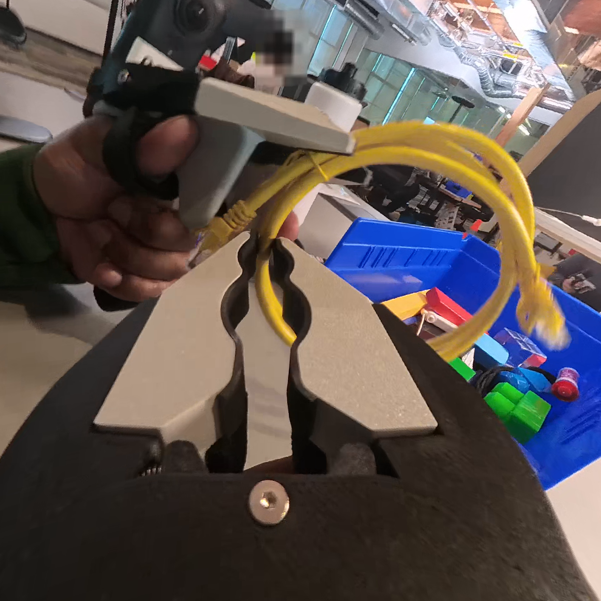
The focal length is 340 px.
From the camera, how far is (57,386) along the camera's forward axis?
6.9 centimetres

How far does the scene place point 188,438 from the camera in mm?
67

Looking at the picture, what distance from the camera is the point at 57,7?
12.568ft

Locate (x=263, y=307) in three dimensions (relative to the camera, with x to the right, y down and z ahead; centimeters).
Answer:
(-1.8, 0.2, 15.4)

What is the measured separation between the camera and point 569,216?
56.0 cm

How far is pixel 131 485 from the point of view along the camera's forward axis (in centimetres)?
5.3

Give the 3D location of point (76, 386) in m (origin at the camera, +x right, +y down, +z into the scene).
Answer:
(-0.047, 0.017, 0.069)

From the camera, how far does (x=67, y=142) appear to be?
0.16 m

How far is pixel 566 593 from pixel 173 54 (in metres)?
0.26

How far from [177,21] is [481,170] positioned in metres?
0.19

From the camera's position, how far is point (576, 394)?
34.2cm

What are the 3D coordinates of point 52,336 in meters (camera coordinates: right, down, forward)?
(-0.147, 0.020, 0.190)

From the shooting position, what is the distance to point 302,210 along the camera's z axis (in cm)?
49.3

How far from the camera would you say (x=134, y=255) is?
17.1 cm

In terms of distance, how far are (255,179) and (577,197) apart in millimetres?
601

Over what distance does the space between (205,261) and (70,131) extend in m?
0.12

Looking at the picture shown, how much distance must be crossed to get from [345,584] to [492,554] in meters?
0.02

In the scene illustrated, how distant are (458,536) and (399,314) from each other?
0.34 meters

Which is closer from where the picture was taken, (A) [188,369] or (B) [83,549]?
(B) [83,549]
